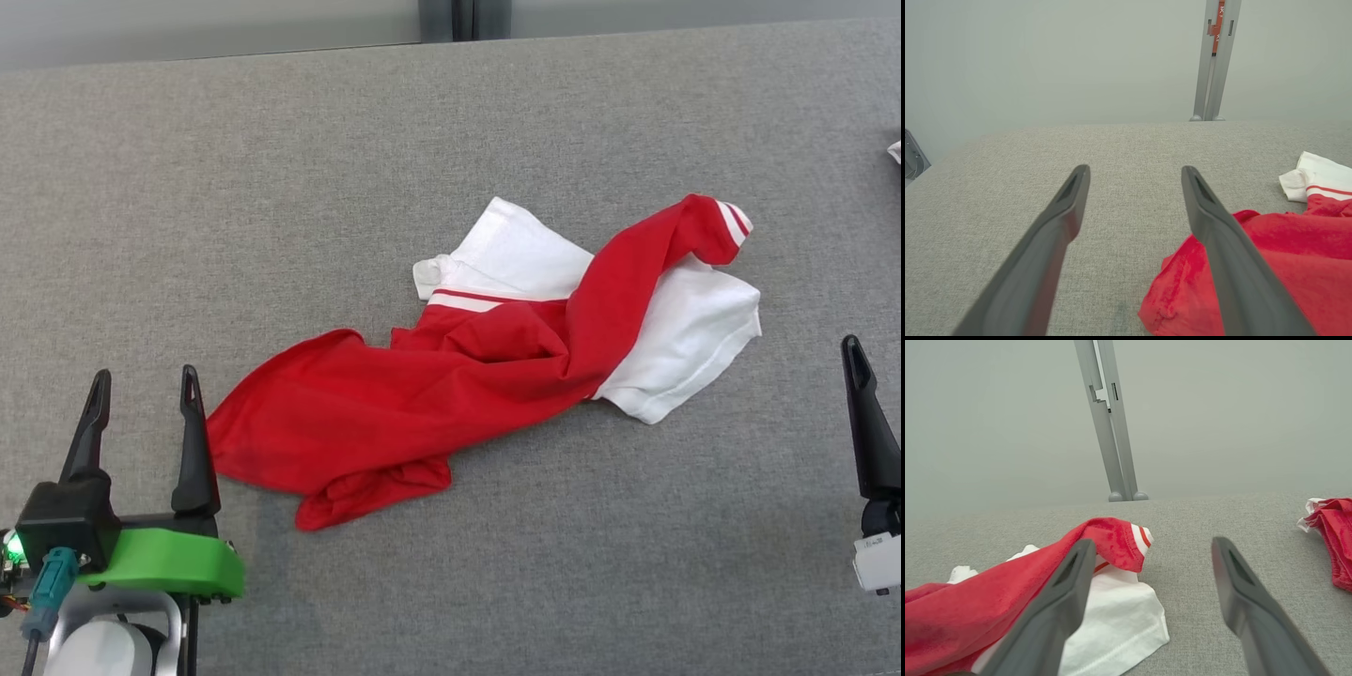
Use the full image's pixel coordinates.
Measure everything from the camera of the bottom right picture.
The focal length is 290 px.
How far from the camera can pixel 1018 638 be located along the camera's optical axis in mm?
67

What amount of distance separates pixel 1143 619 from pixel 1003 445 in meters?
0.696

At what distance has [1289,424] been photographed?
605mm

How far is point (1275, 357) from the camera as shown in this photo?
0.552m

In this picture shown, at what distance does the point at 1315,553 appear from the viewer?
0.911ft

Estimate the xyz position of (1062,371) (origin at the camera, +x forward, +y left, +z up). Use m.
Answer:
(0.662, 0.142, 0.297)

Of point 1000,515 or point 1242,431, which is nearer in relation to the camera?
point 1000,515

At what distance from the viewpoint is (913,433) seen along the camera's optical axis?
815 millimetres

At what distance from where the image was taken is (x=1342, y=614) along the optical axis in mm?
215

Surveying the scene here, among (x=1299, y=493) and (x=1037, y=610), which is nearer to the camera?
(x=1037, y=610)

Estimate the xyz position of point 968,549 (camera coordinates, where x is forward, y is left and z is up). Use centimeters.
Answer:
(39.5, 21.0, -5.5)

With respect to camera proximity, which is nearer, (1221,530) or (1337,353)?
(1221,530)

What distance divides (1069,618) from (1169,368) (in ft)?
2.024

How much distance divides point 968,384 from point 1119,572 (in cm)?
69.1

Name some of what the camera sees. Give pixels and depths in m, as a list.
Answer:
- garment (940, 620): 0.181 m

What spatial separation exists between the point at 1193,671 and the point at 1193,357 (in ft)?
1.869

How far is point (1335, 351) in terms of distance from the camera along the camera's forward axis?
0.526m

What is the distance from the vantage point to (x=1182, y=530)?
0.353 metres
